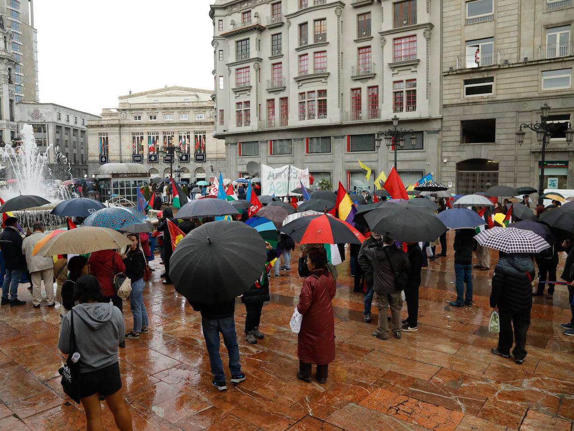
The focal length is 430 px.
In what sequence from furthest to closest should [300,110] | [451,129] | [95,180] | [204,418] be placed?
[95,180] → [300,110] → [451,129] → [204,418]

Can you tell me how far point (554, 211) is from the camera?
24.0ft

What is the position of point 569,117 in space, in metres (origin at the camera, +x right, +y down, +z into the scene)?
(16.69, -5.81, 26.01)

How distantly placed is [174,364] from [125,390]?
2.64ft

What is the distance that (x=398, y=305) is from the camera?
21.7ft

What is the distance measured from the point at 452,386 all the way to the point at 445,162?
2649cm

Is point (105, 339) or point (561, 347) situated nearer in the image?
point (105, 339)

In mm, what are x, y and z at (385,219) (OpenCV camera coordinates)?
(1435, 59, 6364)

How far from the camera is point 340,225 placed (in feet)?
21.2

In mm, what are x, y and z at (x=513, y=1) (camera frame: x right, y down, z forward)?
(13667, -12927, 26489)

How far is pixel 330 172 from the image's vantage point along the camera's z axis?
33809mm

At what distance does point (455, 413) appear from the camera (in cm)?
460

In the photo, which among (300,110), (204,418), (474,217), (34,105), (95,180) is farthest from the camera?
(34,105)

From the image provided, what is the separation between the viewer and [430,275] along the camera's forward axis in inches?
432

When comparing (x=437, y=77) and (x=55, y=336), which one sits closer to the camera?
(x=55, y=336)

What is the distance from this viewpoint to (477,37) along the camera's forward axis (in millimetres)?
27654

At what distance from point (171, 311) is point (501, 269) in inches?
220

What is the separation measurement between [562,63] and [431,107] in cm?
762

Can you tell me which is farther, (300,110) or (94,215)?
(300,110)

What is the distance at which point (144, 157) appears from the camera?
215ft

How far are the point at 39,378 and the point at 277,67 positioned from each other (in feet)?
112

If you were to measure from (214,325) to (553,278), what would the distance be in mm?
7757

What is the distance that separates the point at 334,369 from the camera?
5.62 m
